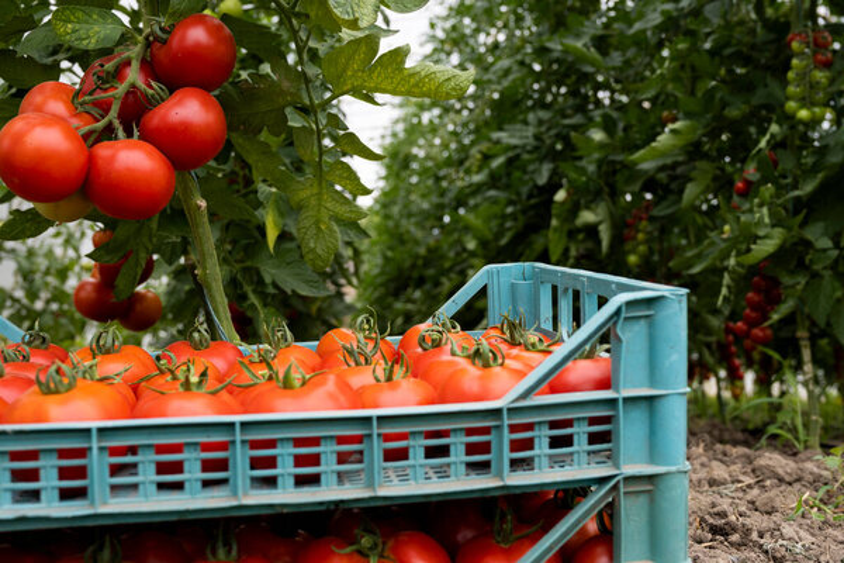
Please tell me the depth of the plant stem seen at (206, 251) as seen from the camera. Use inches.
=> 48.3 inches
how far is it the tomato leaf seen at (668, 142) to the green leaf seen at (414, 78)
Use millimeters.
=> 761 millimeters
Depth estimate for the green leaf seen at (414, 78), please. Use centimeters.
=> 104.8 centimeters
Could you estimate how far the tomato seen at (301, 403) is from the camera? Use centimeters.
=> 95.7 centimeters
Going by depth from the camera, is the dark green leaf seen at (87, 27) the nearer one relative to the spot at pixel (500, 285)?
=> yes
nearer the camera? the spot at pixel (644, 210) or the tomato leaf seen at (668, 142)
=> the tomato leaf seen at (668, 142)
